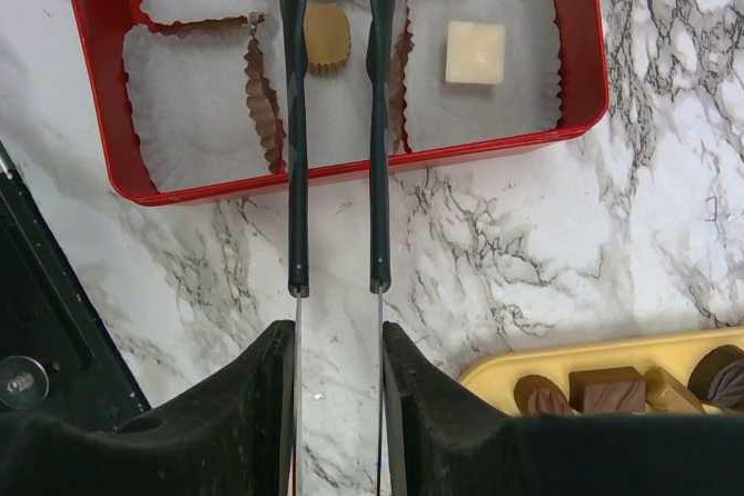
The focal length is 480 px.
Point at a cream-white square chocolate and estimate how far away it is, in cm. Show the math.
Location: (474, 52)
Opposite edges: (446, 51), (503, 55)
Size in the image = √((503 − 446)² + (55 − 51)²) = 57 px
Actual size ≈ 2.7 cm
Depth = focal length × actual size ÷ size in the image = 480 × 2.7 ÷ 57 = 22.7 cm
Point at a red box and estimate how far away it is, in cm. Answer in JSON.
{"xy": [349, 168], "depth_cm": 19.1}
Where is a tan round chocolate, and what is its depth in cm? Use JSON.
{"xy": [327, 38], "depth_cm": 22.1}
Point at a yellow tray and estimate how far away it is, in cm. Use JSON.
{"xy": [594, 350], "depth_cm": 25.8}
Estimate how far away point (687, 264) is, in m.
0.257
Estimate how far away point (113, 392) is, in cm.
26.3
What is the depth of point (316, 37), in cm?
22.0
